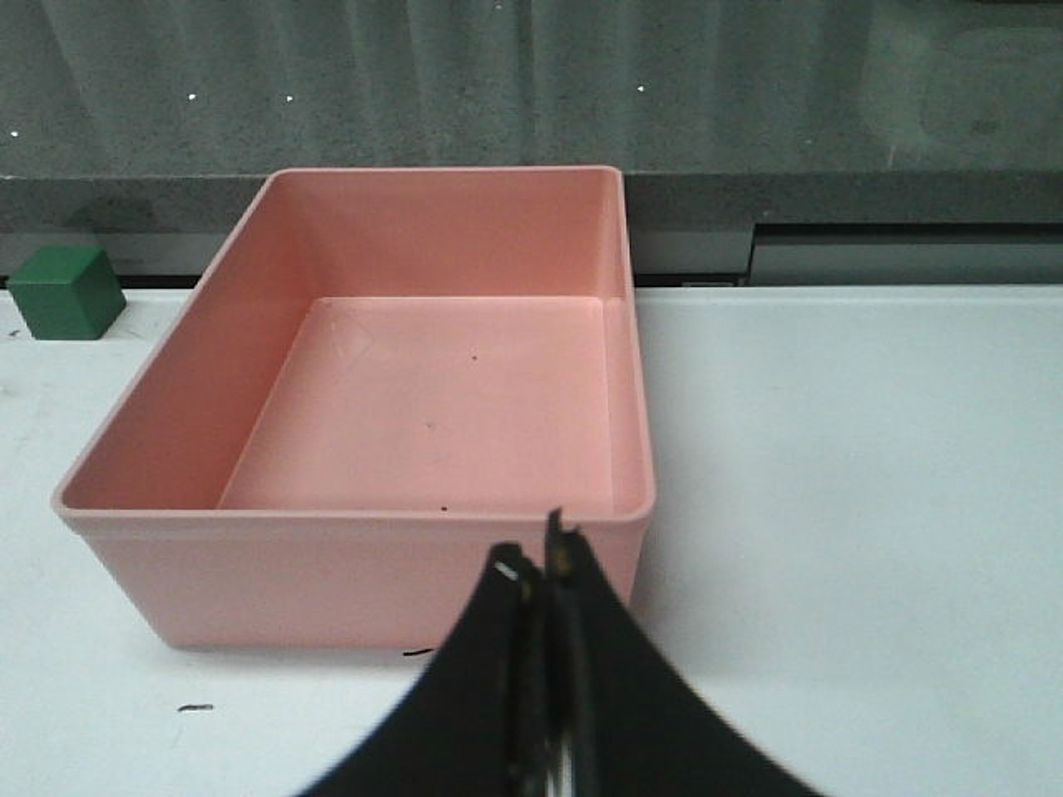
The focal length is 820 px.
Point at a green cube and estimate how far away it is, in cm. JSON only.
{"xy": [63, 289], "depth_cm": 56.2}
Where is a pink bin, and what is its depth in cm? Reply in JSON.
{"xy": [396, 372], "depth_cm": 54.1}
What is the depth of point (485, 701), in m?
0.075
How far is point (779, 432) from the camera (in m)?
0.490
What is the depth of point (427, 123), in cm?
64.4
